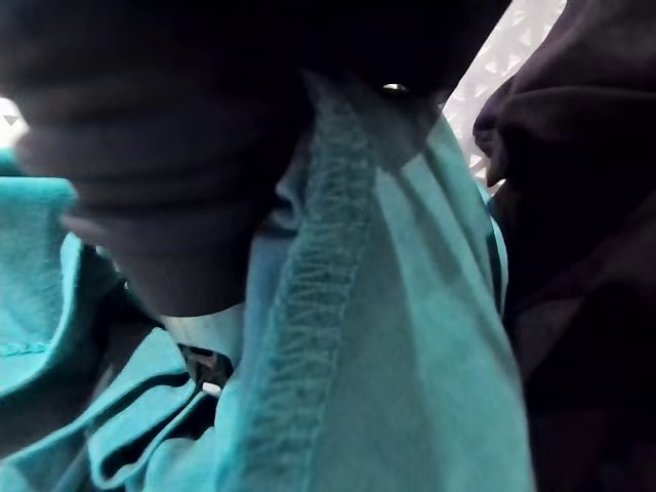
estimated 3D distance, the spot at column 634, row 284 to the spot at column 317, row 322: 10.2cm
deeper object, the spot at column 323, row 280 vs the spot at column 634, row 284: The spot at column 634, row 284
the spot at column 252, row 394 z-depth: 4.5cm
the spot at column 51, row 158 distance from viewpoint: 4.8cm
